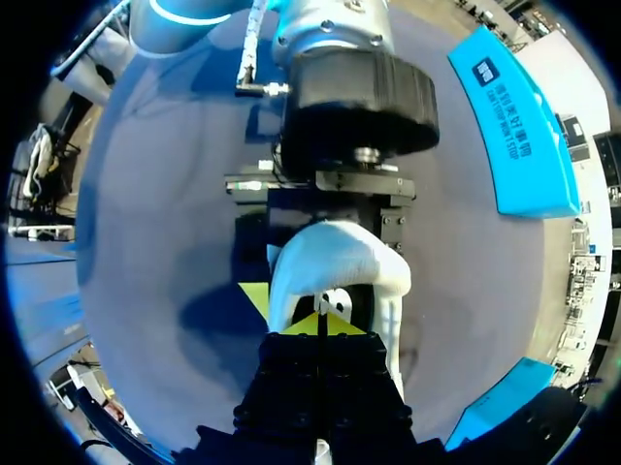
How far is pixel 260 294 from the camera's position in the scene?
0.12m

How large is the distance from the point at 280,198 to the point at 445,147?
8.91 inches

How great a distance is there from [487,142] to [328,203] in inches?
12.36

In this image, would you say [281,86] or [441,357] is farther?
[441,357]

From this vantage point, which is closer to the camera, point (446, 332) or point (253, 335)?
point (253, 335)

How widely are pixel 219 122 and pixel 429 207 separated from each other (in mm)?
247

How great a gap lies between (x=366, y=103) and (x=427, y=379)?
1.035 feet

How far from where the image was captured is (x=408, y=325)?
0.20 meters

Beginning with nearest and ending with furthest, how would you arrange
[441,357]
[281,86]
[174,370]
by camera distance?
1. [281,86]
2. [174,370]
3. [441,357]

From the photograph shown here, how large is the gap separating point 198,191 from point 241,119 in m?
0.08

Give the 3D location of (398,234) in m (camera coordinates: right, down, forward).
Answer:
(0.058, -0.003, 0.152)

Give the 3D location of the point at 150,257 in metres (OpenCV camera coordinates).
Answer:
(-0.171, 0.019, 0.148)

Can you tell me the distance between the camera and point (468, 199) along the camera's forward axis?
0.743ft

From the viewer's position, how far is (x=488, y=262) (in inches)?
9.24

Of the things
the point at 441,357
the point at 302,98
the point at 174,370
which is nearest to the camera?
the point at 302,98

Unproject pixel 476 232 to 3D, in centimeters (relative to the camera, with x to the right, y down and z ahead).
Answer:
(21.5, -0.9, 22.9)

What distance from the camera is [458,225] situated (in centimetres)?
22.0

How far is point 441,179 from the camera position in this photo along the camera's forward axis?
0.22m

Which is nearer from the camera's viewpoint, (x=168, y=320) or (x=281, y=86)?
(x=281, y=86)

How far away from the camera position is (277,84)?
0.11 m

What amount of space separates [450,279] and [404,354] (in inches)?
4.23

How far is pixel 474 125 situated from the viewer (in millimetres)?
244

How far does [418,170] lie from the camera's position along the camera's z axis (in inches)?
8.23
